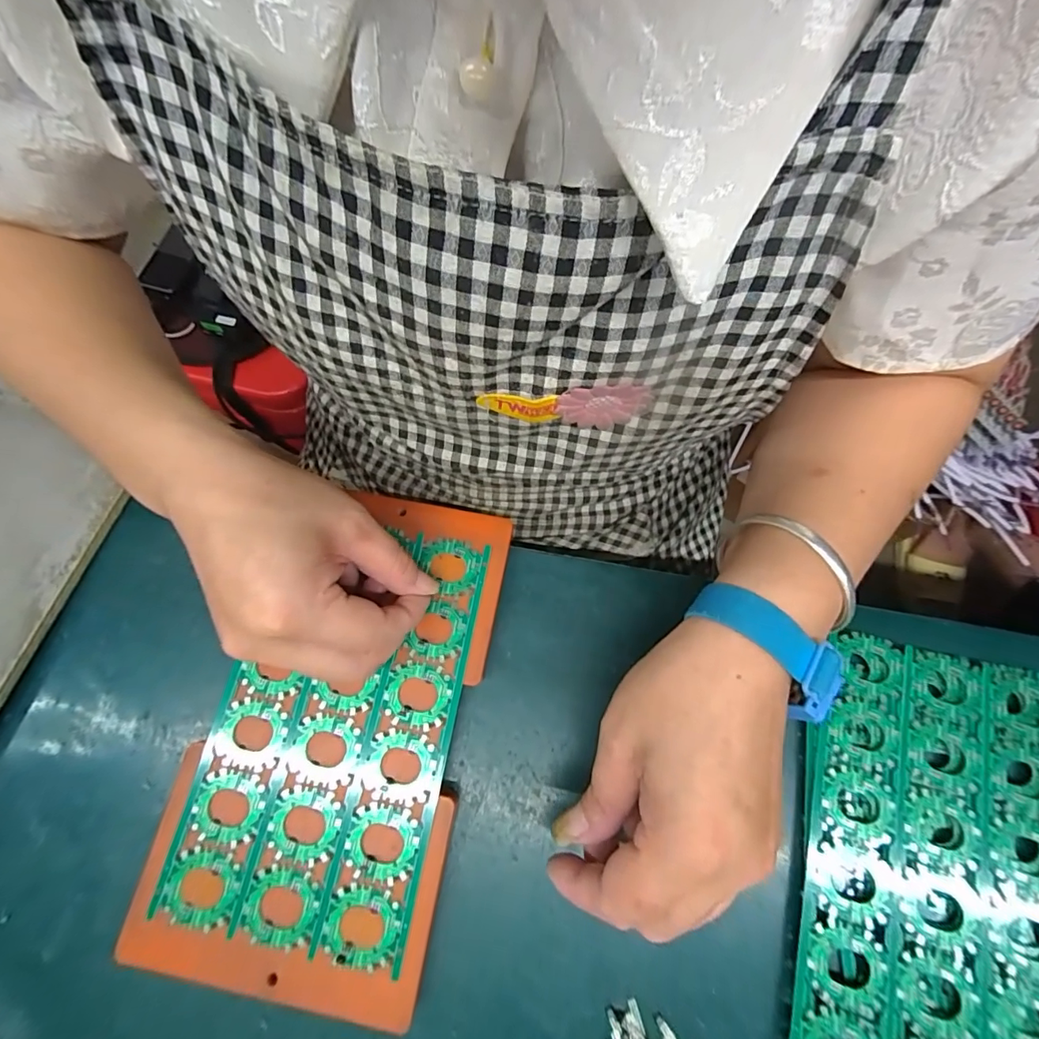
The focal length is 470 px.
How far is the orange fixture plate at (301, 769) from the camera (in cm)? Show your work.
Opposite edges: (389, 496), (263, 1001)
True size ≈ 27.1 cm
Size in pixels = √((389 − 263)² + (1001 − 496)²) = 520 px
Depth = focal length × true size / size in pixels = 470 × 27.1 / 520 = 24.5 cm
